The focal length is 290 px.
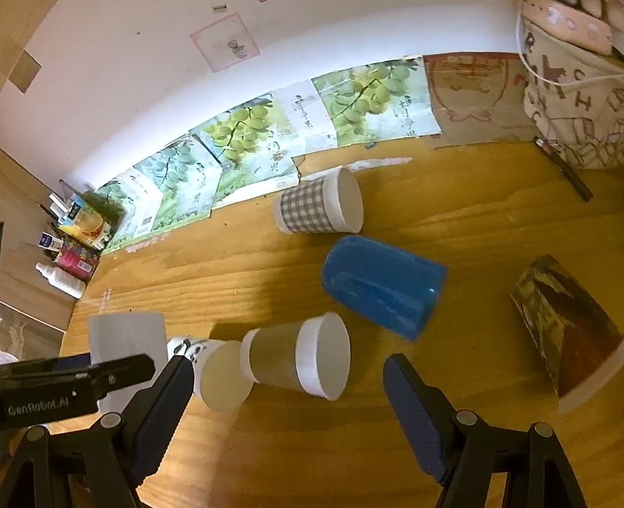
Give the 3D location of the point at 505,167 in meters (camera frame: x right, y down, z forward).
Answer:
(0.241, -0.111, 0.298)

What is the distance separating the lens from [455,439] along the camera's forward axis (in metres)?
0.066

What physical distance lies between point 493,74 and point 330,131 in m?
0.272

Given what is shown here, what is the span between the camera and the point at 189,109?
15.07 inches

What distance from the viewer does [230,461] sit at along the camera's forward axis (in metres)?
0.240

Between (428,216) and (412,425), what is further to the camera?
(428,216)

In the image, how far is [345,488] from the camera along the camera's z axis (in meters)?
0.196

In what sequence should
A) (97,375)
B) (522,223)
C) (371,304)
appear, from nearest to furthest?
(97,375), (371,304), (522,223)

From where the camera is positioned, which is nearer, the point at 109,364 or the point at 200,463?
the point at 109,364

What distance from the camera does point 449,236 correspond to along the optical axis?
28.5 cm

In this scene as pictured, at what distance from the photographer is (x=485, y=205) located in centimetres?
28.6

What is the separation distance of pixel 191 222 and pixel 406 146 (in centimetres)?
34.9

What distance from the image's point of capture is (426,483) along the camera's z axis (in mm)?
176

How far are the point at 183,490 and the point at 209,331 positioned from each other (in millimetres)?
205

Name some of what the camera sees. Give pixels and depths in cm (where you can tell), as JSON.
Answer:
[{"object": "blue cup", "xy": [383, 286], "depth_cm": 22.8}, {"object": "lettered bag", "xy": [590, 105]}, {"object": "checked cup", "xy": [317, 204], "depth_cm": 29.1}, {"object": "brown-sleeved paper cup", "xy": [300, 363], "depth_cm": 21.0}, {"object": "panda-print cup", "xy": [214, 367], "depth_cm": 23.5}]

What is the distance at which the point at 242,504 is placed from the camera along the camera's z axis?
0.211 m

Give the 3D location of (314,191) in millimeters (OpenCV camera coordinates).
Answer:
(3, -63, 294)

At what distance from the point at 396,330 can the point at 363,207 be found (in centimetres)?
16.2
